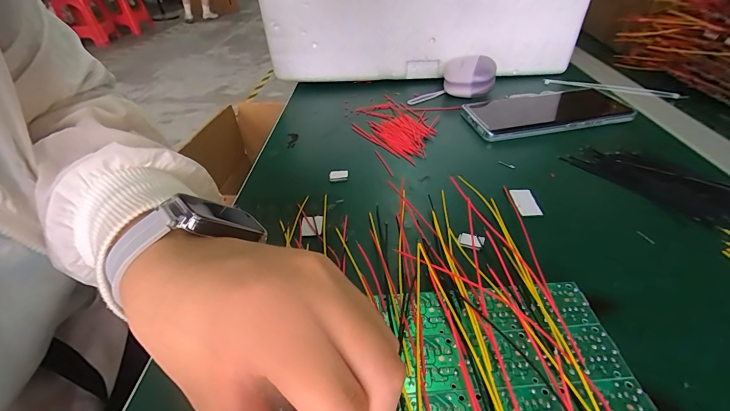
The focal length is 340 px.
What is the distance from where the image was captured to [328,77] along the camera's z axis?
1.461 feet

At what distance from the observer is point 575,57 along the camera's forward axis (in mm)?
478

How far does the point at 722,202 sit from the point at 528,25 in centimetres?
26.7

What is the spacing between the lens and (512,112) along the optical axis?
37.3 cm

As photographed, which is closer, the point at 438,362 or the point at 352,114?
the point at 438,362

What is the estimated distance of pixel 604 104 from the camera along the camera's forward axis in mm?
354

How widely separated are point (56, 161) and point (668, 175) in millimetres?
414

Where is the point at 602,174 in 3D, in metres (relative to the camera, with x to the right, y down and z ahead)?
(0.194, -0.025, 0.273)

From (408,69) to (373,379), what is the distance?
0.409 m

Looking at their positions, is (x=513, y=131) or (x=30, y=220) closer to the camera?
(x=30, y=220)

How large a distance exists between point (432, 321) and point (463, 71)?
0.314m

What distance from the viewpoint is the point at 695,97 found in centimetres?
36.9

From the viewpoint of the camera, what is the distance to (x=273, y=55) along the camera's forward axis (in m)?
0.435

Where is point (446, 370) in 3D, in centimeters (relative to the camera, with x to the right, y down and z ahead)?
(3.6, 7.2, 14.7)

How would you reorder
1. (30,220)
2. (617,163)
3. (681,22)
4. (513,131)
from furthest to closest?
1. (681,22)
2. (513,131)
3. (617,163)
4. (30,220)

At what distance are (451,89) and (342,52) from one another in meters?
0.141

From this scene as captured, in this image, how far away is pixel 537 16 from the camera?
0.383 meters

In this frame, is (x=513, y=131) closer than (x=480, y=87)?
Yes

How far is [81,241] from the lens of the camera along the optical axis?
0.181m

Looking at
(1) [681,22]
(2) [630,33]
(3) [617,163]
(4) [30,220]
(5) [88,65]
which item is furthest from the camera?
(2) [630,33]

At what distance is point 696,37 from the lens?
357 millimetres

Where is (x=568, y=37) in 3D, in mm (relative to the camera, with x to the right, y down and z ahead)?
(244, -201, 404)

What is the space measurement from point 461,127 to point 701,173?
0.196 metres
